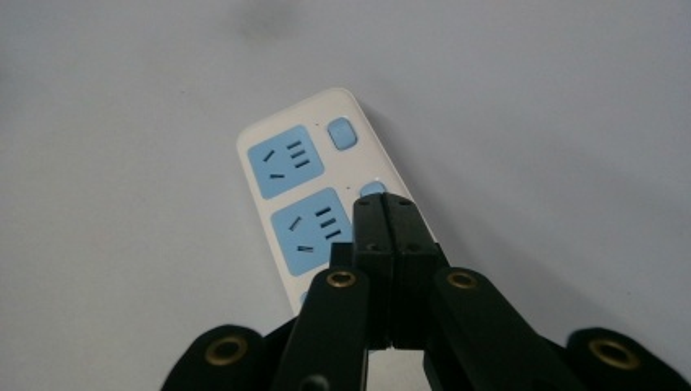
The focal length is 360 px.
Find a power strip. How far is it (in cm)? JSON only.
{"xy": [315, 158], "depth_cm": 18.0}
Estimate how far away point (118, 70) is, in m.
0.28
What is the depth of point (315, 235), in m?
0.16
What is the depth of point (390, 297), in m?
0.08
